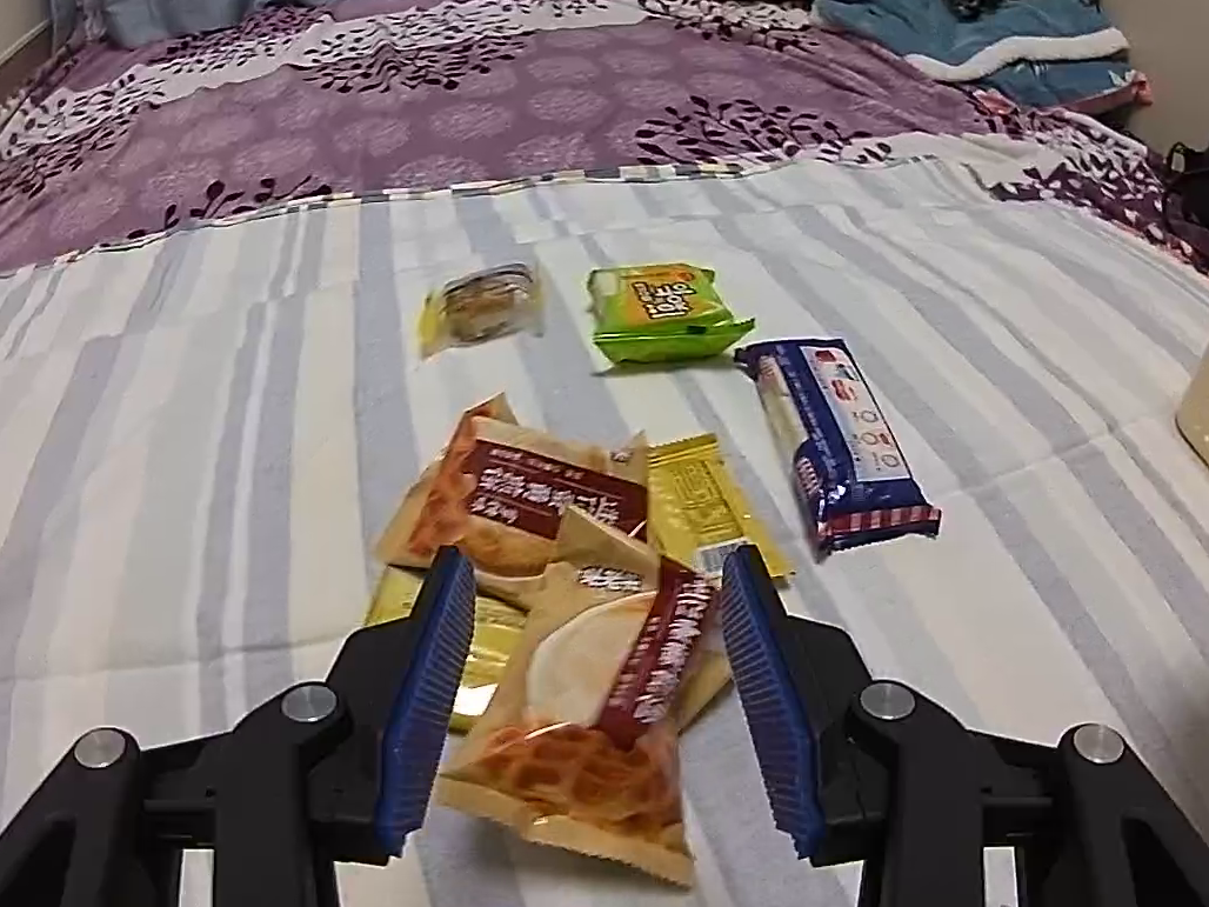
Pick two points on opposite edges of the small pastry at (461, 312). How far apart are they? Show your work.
True size: about 6.9 cm
Opposite edges: (418, 323), (542, 292)
Size in the image = sqrt((542 - 418)^2 + (323 - 292)^2) = 128 px
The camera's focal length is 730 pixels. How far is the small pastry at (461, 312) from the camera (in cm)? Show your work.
Depth = focal length * true size / size in the image = 730 * 6.9 / 128 = 39.4 cm
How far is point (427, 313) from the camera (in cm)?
38.5
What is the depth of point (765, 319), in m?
0.392
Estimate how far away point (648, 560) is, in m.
0.210
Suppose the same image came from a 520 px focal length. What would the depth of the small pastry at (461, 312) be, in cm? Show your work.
Depth = focal length * true size / size in the image = 520 * 6.9 / 128 = 28.0 cm
